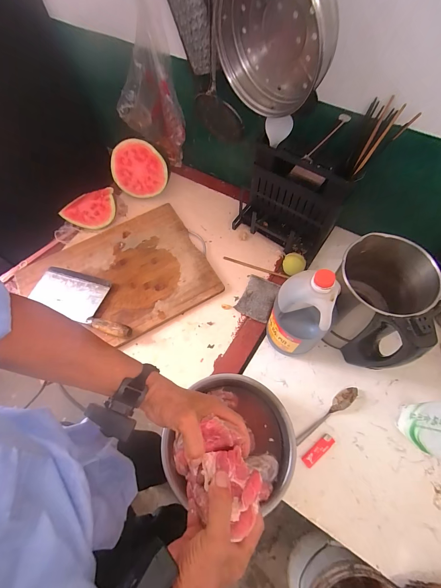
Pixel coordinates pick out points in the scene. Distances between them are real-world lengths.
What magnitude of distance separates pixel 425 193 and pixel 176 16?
700 mm

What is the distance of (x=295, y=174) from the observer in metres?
0.646

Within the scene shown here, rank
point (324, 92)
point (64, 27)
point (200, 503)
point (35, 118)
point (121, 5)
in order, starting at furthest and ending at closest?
point (35, 118) → point (64, 27) → point (121, 5) → point (324, 92) → point (200, 503)

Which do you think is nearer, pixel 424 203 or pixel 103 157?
pixel 424 203

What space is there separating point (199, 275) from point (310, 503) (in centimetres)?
56.6

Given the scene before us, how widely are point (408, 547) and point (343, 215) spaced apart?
0.698m

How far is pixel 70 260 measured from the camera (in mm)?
812

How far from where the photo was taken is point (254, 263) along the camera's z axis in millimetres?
780

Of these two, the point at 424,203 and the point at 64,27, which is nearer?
the point at 424,203

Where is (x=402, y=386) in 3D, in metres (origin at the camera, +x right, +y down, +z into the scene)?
(0.405, 0.206, 0.599)

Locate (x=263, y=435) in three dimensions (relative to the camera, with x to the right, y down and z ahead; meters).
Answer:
(0.088, 0.287, 0.545)

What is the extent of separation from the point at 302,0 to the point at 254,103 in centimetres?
18.8

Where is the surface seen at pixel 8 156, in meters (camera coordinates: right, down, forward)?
(-0.807, -0.524, 1.023)

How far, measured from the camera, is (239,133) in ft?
2.400

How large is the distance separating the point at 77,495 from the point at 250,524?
0.654 feet

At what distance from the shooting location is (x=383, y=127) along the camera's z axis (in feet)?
1.724

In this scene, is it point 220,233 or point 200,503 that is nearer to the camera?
point 200,503

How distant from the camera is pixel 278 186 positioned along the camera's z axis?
0.706 metres

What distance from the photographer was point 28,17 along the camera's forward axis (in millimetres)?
796

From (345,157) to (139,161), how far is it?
1.934 feet

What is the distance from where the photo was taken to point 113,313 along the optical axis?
2.347 ft

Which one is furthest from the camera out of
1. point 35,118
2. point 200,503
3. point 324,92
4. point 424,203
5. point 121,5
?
point 35,118

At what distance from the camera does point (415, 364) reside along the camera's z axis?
24.17 inches
